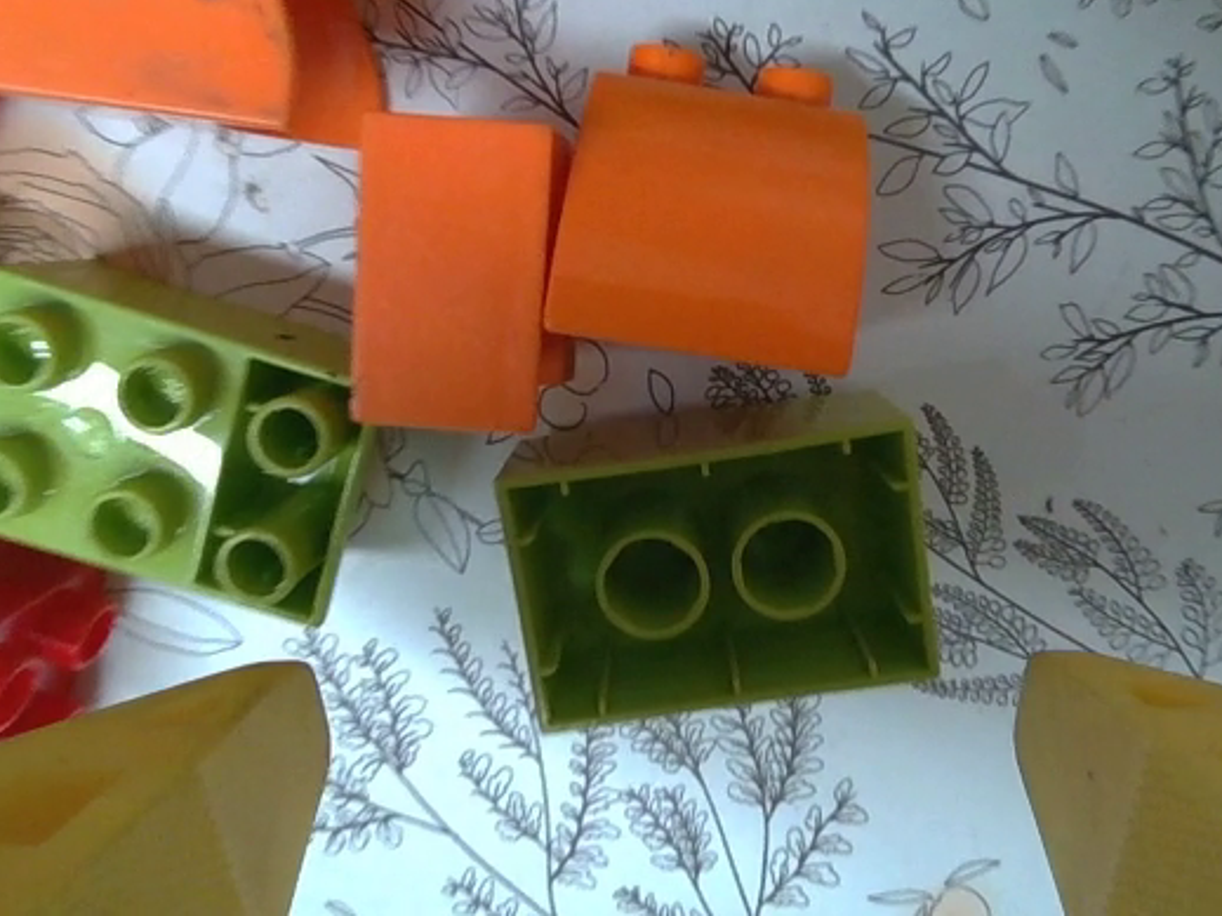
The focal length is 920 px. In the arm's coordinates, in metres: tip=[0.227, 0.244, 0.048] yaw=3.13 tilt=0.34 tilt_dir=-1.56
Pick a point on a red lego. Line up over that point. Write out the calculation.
Red lego: pixel (3, 620)
Where the gripper would land: (672, 634)
Error right in the picture ≈ -0.079 m
Error up in the picture ≈ 0.003 m
Picture right, in the arm's axes = (cos(yaw), sin(yaw)) = (cos(3.13), sin(3.13)) = (-1.000, 0.012)
Picture up, in the arm's axes = (-sin(yaw), cos(yaw)) = (-0.012, -1.000)
Move = error right × picture right + error up × picture up = -0.079 × (-1.000, 0.012) + 0.003 × (-0.012, -1.000) = (0.079, -0.004) m
Goal = tip + move = (0.227, 0.244) + (0.079, -0.004) = (0.306, 0.240) m
Distance to move = √(0.079² + (-0.004)²) = 0.079 m
Lined up to begin with (within 0.02 m)? 0.079 ≥ 0.02, so no
